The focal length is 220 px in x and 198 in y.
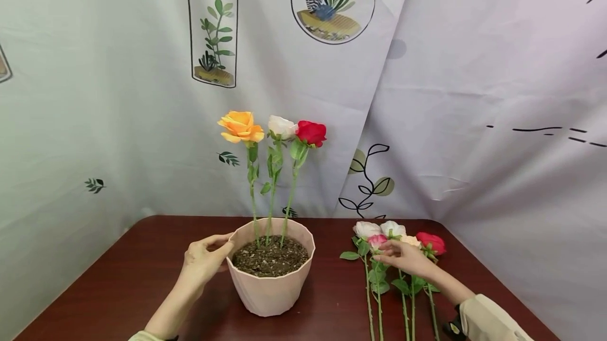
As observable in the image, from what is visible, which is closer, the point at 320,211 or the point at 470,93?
the point at 470,93

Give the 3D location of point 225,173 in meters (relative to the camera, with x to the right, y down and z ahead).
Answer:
(-0.239, 0.007, 0.628)

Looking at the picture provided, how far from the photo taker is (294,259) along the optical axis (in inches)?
17.87

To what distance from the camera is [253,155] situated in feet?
1.50

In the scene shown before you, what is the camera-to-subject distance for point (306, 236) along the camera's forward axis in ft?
1.56

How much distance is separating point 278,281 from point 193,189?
1.393 feet

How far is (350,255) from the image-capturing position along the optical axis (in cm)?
59.2

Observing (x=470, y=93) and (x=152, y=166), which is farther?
(x=152, y=166)

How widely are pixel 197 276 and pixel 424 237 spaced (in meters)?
0.57

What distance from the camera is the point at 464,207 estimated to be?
631 millimetres

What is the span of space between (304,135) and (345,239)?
1.242 ft

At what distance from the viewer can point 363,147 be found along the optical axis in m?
0.65

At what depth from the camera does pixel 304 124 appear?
0.48m

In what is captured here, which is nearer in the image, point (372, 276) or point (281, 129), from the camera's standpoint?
point (281, 129)

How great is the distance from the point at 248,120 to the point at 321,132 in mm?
158

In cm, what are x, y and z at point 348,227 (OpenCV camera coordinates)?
(13.3, 20.5, 71.5)

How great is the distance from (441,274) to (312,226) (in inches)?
15.34

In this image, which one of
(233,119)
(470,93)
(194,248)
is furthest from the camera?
(470,93)

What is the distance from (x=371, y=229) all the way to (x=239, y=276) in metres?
0.41

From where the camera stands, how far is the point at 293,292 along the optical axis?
406 millimetres

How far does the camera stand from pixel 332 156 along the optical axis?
1.956ft

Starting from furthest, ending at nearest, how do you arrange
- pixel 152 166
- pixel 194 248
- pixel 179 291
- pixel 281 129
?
pixel 152 166, pixel 281 129, pixel 194 248, pixel 179 291

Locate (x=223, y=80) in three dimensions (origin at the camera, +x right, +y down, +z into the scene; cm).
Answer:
(-19.9, -23.6, 51.2)
